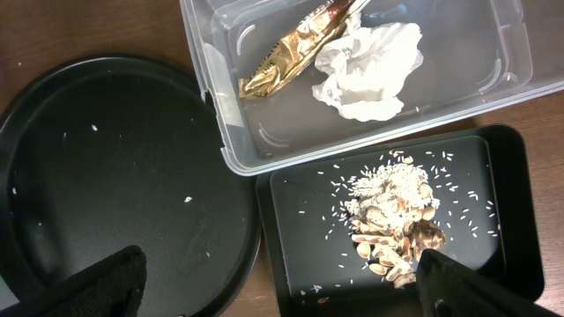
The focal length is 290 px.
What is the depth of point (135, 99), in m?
0.352
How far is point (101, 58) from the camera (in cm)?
33.7
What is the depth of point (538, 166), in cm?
31.2
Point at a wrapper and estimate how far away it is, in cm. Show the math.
Location: (291, 54)
Endpoints: (289, 33), (313, 57)
Size in the image = √((313 - 289)² + (57 - 33)²) = 34 px
Actual size ≈ 3.6 cm
Depth = focal length · actual size / size in the image = 290 · 3.6 / 34 = 30.7 cm
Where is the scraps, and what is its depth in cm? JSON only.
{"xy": [393, 219], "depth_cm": 31.6}
